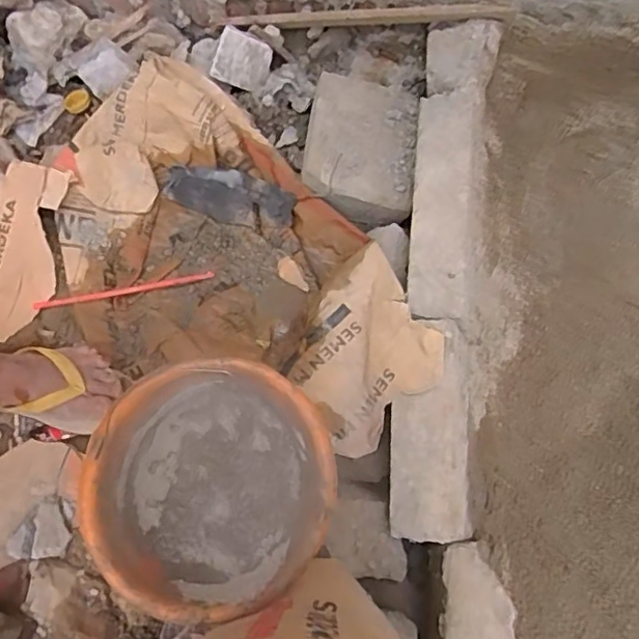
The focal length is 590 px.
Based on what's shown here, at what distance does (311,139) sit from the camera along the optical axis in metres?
0.907

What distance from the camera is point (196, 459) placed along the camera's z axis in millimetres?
676

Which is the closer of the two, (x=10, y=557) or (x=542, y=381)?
(x=10, y=557)

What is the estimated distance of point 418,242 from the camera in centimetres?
79.3

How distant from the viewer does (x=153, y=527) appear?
646 millimetres

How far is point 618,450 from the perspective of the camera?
0.867 metres

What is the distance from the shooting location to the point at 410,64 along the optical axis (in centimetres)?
101.4

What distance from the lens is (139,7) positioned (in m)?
1.000

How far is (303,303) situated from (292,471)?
0.282m

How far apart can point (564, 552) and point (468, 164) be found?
550 millimetres

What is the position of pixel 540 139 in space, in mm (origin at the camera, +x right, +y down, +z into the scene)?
(403, -327, 1078)

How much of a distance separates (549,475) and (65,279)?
29.67 inches

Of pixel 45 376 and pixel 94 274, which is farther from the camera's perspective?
pixel 94 274

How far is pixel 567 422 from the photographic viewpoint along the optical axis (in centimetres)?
90.6

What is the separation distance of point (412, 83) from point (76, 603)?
3.039ft

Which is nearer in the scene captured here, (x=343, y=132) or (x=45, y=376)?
(x=45, y=376)

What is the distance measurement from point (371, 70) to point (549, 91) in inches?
12.59

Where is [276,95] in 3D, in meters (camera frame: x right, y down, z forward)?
(-0.072, -0.372, 0.987)

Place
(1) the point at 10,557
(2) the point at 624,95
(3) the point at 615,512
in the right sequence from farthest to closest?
(2) the point at 624,95 → (3) the point at 615,512 → (1) the point at 10,557

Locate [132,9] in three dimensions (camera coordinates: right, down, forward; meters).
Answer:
(-0.322, -0.532, 1.019)

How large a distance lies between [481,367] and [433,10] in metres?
0.552

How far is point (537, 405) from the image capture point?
3.018ft

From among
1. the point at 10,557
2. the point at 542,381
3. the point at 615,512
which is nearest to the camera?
the point at 10,557
